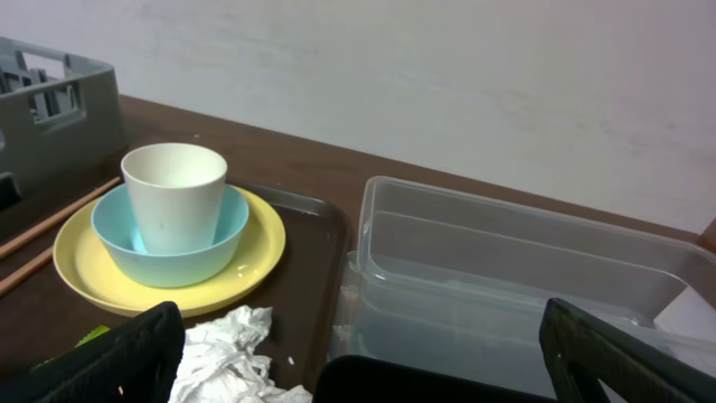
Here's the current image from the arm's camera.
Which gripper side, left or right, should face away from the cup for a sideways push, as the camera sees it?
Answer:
right
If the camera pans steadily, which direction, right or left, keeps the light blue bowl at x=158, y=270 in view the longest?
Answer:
left
